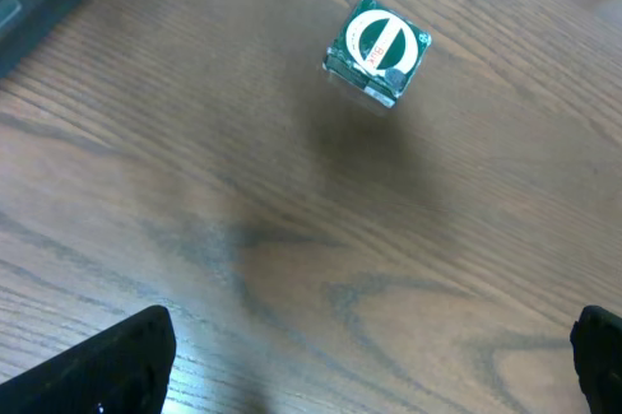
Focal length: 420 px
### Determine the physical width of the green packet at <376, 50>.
6.2 cm

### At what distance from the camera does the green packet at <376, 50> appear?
30.5 cm

